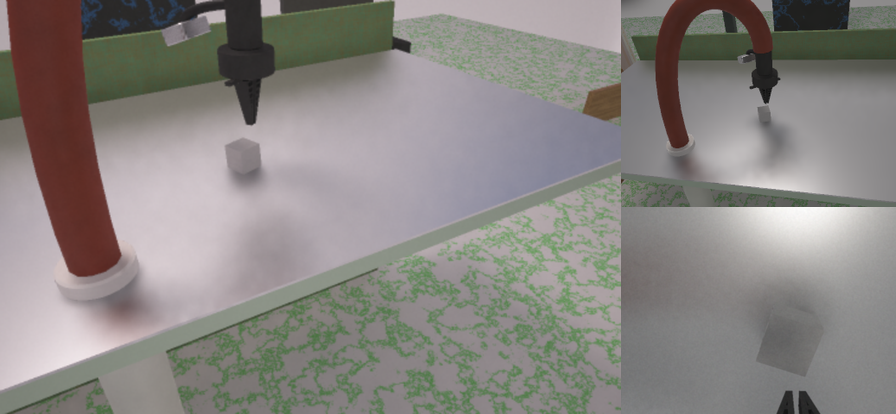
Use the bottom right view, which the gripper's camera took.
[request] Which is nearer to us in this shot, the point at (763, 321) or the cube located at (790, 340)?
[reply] Looks like the cube located at (790, 340).
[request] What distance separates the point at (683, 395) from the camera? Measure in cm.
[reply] Looks like 23.6 centimeters.
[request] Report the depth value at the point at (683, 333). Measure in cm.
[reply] Maybe 21.9 centimeters.
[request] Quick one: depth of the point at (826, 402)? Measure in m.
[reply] Estimated at 0.219 meters.
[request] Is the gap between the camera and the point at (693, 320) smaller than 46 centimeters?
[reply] yes
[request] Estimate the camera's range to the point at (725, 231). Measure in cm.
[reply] That's 19.3 centimeters.
